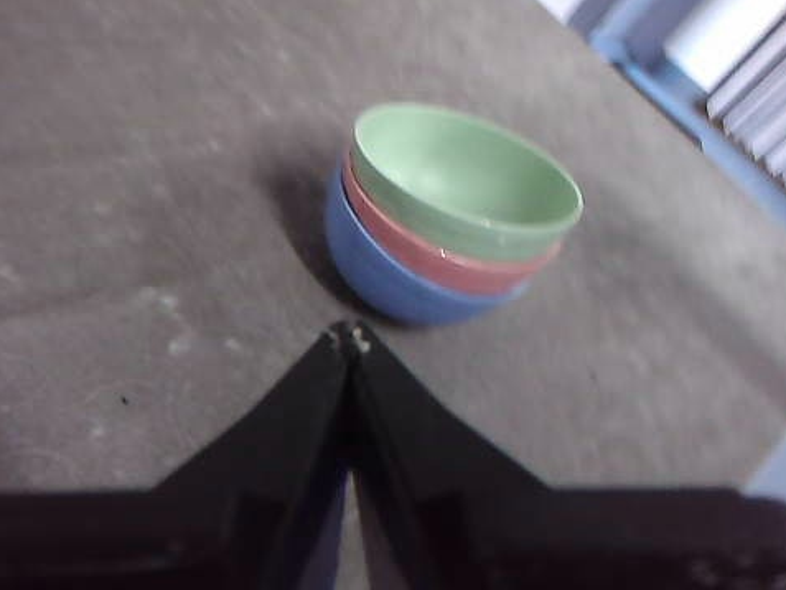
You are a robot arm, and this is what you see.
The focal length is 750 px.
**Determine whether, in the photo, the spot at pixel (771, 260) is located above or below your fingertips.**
above

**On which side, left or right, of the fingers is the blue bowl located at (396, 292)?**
right

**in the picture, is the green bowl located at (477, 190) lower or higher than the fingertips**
higher

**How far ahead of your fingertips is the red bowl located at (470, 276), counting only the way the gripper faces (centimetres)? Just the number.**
27.2

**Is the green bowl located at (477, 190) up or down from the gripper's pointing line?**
down

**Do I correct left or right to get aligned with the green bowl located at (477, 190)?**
right

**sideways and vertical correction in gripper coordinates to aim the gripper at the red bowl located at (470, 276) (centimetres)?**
right by 7.0 and down by 12.2

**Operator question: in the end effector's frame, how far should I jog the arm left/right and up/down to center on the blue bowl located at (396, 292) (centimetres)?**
right by 2.9 and down by 14.3

